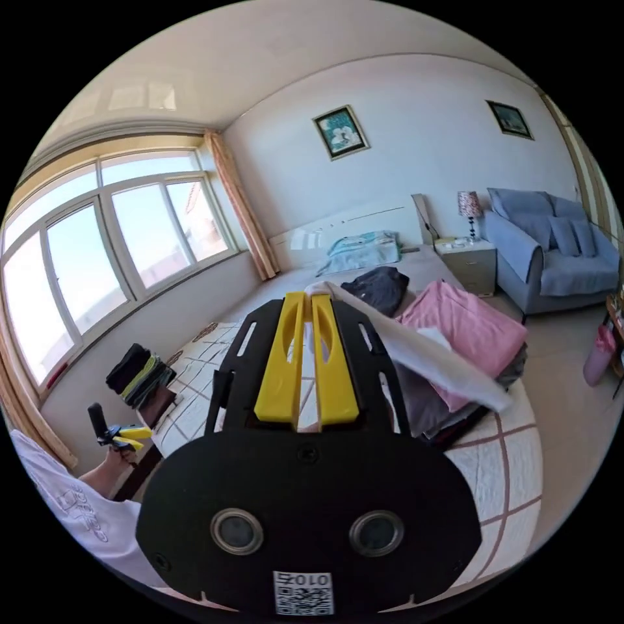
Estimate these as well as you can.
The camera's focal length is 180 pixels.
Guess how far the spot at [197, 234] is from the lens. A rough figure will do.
approximately 1.68 meters
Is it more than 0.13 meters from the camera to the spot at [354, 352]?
no
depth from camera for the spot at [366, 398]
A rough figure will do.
approximately 0.06 meters
